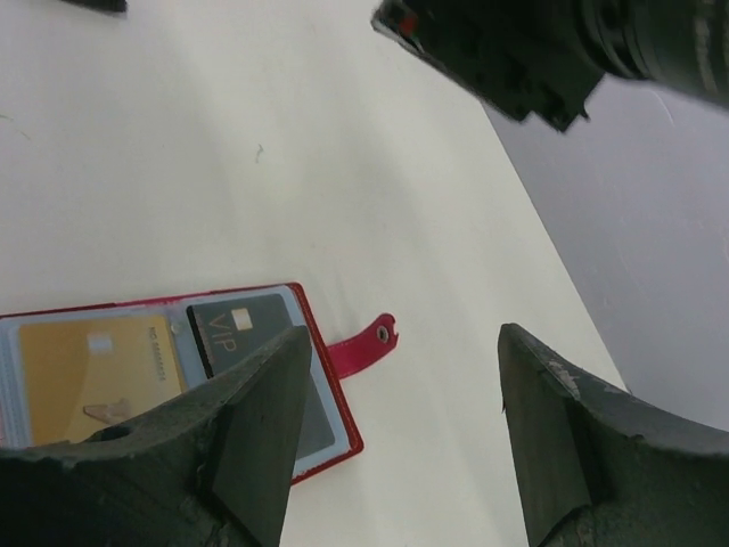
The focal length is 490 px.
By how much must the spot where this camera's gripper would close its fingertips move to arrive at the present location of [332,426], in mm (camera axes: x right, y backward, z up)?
(-29, -107, -60)

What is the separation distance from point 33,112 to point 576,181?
55.8 cm

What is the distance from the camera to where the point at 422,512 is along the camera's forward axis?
0.912ft

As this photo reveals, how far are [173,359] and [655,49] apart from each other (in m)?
0.210

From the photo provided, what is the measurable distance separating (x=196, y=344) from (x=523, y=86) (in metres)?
0.177

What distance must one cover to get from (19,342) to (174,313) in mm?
58

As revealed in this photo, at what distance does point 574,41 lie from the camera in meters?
0.121

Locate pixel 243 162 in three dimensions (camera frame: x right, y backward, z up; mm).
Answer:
(-76, -320, 70)

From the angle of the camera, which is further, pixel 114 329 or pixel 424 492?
pixel 424 492

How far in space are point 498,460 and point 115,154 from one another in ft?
0.990

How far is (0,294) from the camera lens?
207 millimetres

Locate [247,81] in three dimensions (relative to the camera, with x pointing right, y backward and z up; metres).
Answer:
(-0.082, -0.358, 0.136)

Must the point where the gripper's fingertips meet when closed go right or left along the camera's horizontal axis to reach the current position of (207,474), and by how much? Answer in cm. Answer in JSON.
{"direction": "left", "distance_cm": 3.6}

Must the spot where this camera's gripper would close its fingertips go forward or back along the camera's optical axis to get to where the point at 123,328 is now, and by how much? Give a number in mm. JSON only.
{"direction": "forward", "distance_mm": 69}

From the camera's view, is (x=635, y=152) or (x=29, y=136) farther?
(x=635, y=152)

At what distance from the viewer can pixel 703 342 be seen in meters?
0.518

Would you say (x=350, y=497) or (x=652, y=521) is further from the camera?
(x=350, y=497)

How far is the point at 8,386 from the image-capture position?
18.6cm

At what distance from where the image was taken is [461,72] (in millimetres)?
153

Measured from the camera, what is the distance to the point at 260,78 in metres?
0.370

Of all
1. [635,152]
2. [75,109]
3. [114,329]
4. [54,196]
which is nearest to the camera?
[114,329]

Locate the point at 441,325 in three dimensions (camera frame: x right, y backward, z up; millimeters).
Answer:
(58, -365, -39)

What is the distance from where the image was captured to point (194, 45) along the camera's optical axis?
342 millimetres

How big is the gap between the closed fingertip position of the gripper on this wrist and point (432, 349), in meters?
0.204

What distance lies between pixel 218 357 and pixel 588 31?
7.83 inches

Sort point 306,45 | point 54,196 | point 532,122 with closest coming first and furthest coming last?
point 54,196
point 306,45
point 532,122

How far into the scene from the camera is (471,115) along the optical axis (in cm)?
58.1
